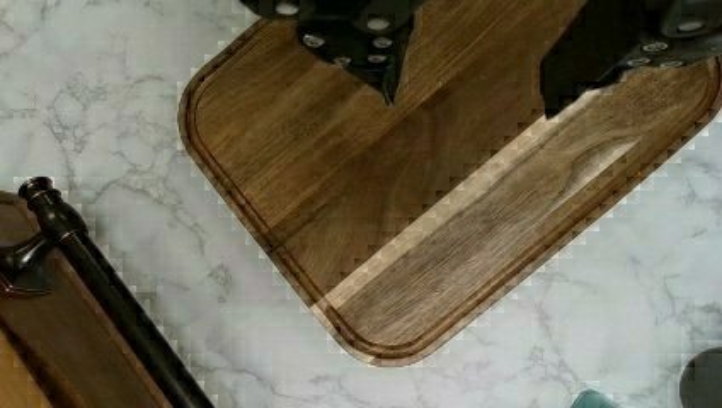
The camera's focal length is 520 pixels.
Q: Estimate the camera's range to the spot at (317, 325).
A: about 44.0 cm
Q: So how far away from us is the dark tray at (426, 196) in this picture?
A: about 43.0 cm
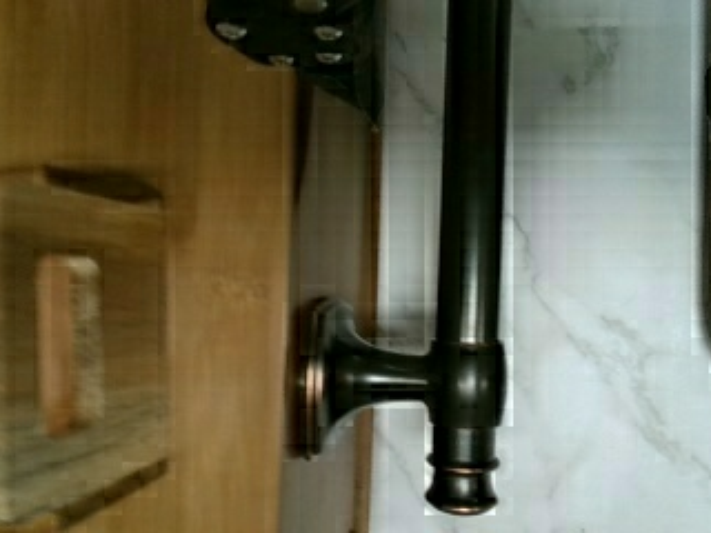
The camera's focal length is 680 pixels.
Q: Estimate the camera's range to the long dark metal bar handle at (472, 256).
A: about 21.9 cm
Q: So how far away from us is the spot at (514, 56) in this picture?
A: about 29.6 cm
